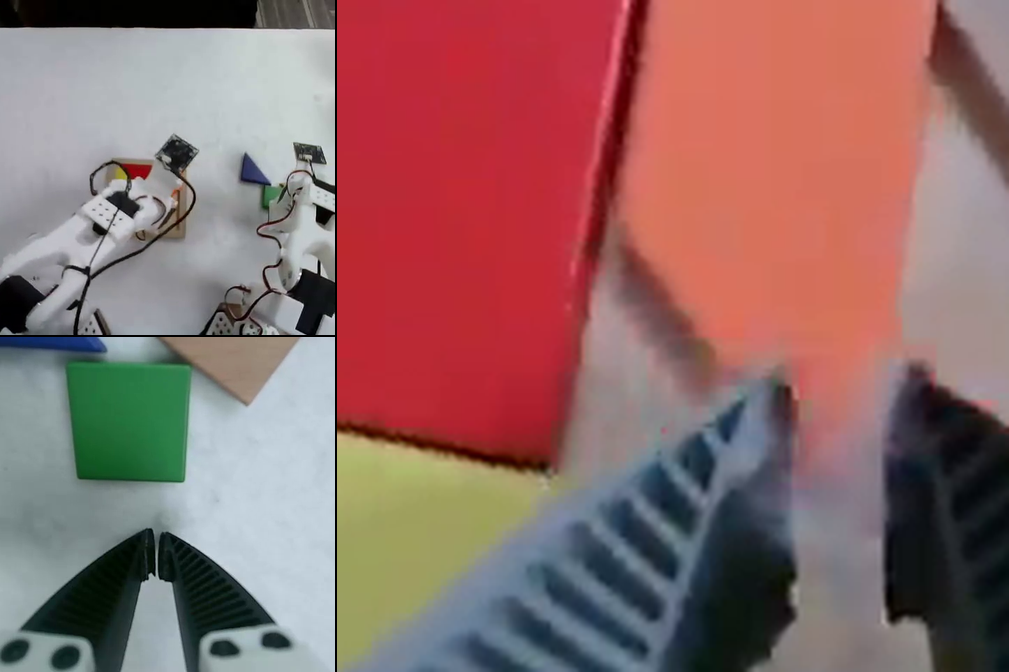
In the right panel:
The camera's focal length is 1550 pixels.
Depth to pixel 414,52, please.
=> ~138 millimeters.
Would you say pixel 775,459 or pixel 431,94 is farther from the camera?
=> Pixel 431,94.
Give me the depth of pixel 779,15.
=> ~135 millimeters.
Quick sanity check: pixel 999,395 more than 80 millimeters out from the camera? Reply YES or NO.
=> YES.
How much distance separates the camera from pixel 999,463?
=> ~112 millimeters.
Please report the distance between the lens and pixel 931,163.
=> ~138 millimeters.
